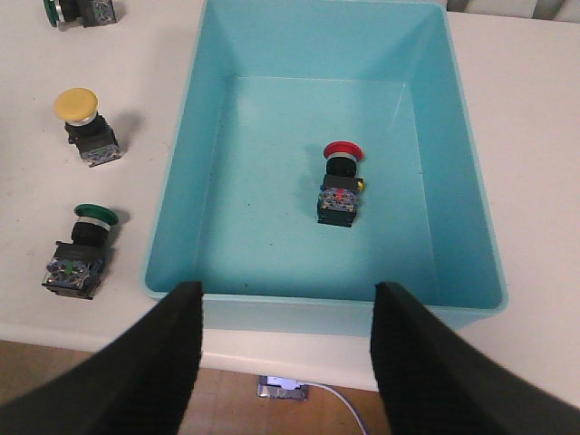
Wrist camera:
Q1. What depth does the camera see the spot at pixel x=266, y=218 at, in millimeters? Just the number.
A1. 422

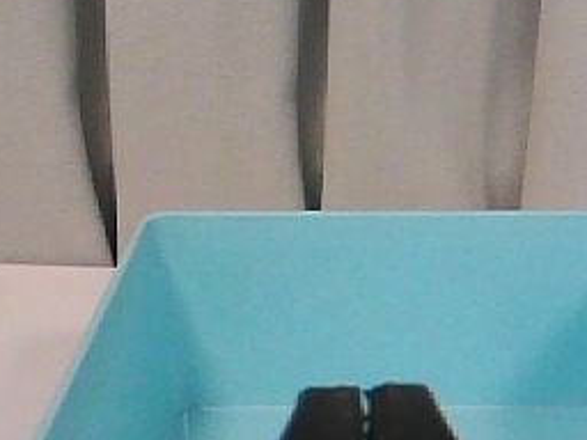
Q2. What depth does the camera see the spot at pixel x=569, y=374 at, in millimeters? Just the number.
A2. 526

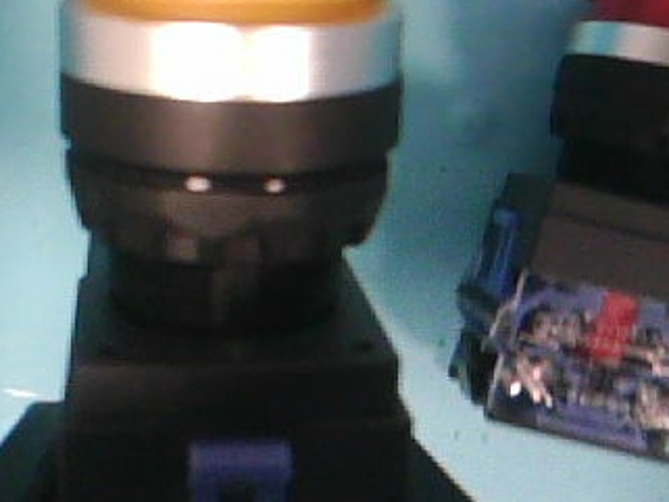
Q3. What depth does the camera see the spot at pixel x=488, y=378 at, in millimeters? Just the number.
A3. 172

